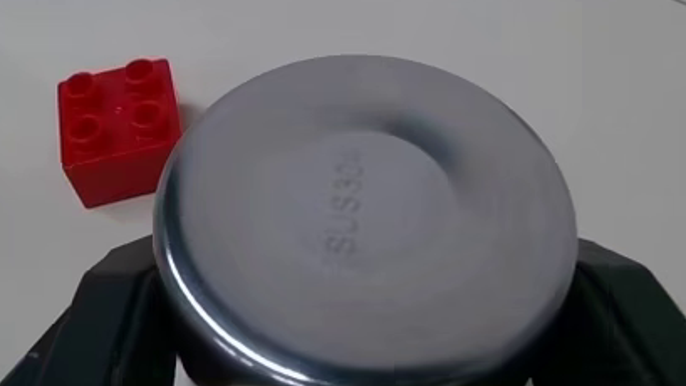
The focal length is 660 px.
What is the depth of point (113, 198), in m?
0.18
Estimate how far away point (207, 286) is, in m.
0.07
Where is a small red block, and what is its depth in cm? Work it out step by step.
Position in the image: (121, 126)
Endpoints: (105, 70), (133, 195)
Apparent size = √((133 - 105)² + (195 - 70)²) = 128 px
Actual size ≈ 3.6 cm
Distance from the camera = focal length · actual size / apparent size = 660 · 3.6 / 128 = 18.6 cm
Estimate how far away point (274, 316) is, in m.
0.07
